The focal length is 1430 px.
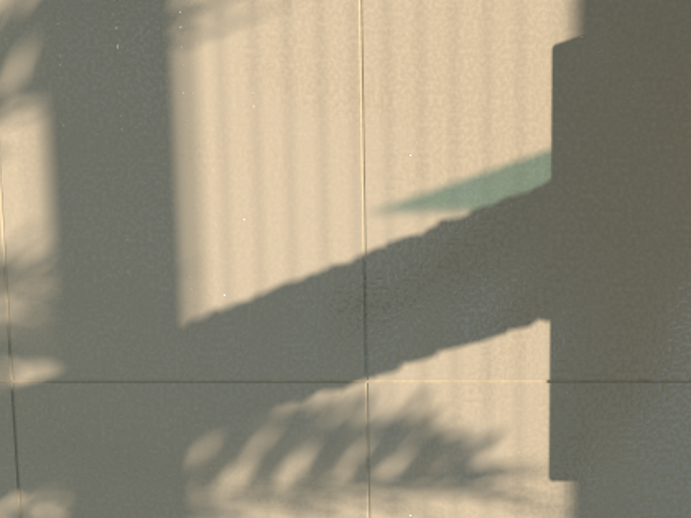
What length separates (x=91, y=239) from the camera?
3.36 metres

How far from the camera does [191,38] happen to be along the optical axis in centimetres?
329

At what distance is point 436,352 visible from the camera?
10.8 feet

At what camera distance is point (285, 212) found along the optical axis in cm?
330

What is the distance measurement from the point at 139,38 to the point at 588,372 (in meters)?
1.26

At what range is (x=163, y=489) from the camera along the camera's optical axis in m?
3.39

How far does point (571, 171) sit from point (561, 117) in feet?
0.40

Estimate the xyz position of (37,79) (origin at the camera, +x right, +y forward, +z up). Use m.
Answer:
(-0.68, 3.33, 0.39)

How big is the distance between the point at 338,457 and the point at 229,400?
285 mm

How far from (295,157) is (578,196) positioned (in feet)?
2.11

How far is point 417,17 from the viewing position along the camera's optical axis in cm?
323

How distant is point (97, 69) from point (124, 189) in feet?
0.88

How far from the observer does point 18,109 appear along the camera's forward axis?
334cm

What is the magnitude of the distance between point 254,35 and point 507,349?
2.96ft

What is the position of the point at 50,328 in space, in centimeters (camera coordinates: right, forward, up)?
(-67, 338, -16)

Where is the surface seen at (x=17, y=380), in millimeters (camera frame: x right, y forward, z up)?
(-757, 3411, -287)

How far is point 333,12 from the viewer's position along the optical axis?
3.25m

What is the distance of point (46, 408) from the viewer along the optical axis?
3403mm
